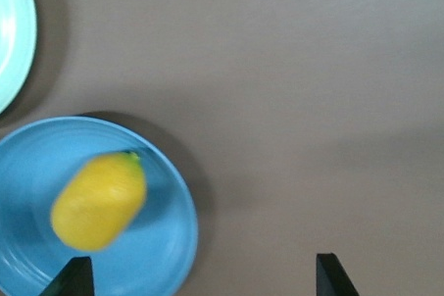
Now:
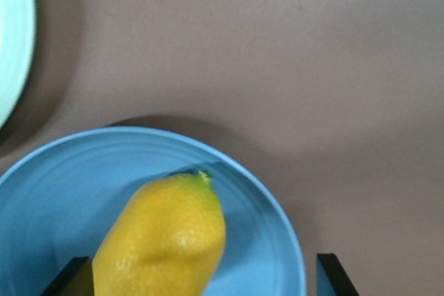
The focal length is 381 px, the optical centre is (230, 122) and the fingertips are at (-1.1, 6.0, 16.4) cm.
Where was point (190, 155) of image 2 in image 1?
[130, 141]
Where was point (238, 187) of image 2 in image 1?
[160, 166]
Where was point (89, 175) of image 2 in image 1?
[60, 147]
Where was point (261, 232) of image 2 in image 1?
[172, 198]
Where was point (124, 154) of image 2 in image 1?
[85, 135]
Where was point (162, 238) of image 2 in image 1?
[99, 189]
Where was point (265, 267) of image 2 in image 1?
[172, 222]
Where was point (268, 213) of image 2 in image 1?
[177, 185]
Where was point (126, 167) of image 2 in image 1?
[86, 144]
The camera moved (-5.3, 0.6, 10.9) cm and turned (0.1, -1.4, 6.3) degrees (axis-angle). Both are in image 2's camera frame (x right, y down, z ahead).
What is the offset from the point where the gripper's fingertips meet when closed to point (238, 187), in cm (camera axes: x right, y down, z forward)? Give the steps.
In image 1: (160, 166)
Lens distortion: small
With the camera's turn undone = (160, 166) rotated by (-0.1, 1.4, -6.3) degrees = (175, 173)
Parallax in x = 175 - 238 = -63 px
Pixels from centre = 175 - 230 = -55 px
Depth = (focal length * move right - pixels from centre * move ahead) / parallax = (381 * (-5.3) - (-55) * 10.9) / (-63) = (-2019.3 - (-599.5)) / (-63) = -1419.8 / (-63) = 22.5 cm
Right of the camera = (x - centre x) * depth / focal length = (238 - 230) * 22.5 / 381 = 0.5 cm
Down from the camera = (y - centre y) * depth / focal length = (187 - 122) * 22.5 / 381 = 3.8 cm
From the fingertips = (right, down, depth) - fingertips = (0.5, 3.8, 22.5) - (-1.1, 6.0, 16.4) = (1.6, -2.2, 6.1) cm
If I closed now, would that point be between the fingertips? no
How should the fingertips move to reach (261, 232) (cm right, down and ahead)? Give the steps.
In image 1: (172, 198)
Lens distortion: small
With the camera's turn undone = (172, 198) rotated by (-0.1, 1.4, -6.3) degrees = (190, 204)
Parallax in x = 190 - 261 = -71 px
Pixels from centre = 190 - 230 = -40 px
Depth = (focal length * move right - pixels from centre * move ahead) / parallax = (381 * (-5.3) - (-40) * 10.9) / (-71) = (-2019.3 - (-436)) / (-71) = -1583.3 / (-71) = 22.3 cm
Right of the camera = (x - centre x) * depth / focal length = (261 - 230) * 22.3 / 381 = 1.8 cm
Down from the camera = (y - centre y) * depth / focal length = (232 - 122) * 22.3 / 381 = 6.4 cm
From the fingertips = (right, down, depth) - fingertips = (1.8, 6.4, 22.3) - (-1.1, 6.0, 16.4) = (2.9, 0.4, 5.9) cm
If I closed now, would that point be between the fingertips? no
